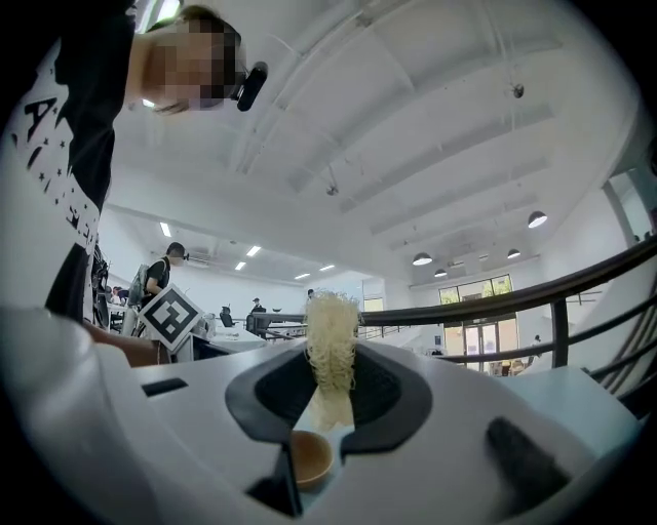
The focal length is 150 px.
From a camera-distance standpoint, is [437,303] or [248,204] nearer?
[248,204]

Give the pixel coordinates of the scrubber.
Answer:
[331,344]

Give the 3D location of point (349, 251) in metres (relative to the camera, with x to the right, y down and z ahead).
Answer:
(0.494, -0.322, 4.438)

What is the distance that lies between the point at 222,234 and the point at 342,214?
3176mm

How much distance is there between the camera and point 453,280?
5605mm

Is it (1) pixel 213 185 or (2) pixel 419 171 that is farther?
(2) pixel 419 171

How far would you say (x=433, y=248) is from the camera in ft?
19.34

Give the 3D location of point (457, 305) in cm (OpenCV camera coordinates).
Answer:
(52.4, 17.7, 53.7)

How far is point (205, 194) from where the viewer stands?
2065mm

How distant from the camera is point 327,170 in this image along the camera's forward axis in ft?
9.74

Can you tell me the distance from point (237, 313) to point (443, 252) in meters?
9.18

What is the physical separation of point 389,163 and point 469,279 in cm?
581.9

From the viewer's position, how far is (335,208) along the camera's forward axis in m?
4.23

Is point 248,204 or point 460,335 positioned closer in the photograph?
point 248,204

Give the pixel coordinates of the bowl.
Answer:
(310,458)

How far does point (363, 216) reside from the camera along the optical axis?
4.67m

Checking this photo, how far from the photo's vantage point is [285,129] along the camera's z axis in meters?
2.00

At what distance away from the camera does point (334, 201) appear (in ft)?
13.19

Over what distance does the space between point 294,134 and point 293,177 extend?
1.00 meters
